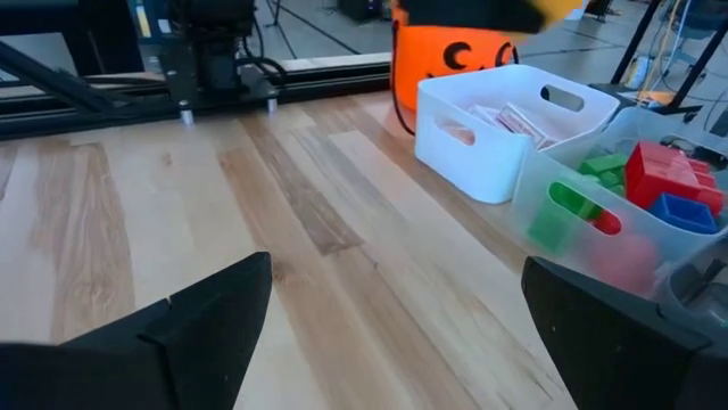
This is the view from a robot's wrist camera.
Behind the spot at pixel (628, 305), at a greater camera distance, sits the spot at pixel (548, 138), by 29.5 cm.
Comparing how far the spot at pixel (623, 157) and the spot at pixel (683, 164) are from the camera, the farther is the spot at pixel (623, 157).
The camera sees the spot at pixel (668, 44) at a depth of 292.1 cm.
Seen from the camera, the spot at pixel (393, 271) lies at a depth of 28.7 cm.
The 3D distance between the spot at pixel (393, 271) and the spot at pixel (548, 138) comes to 21.7 cm.
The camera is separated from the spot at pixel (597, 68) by 344.7 cm.
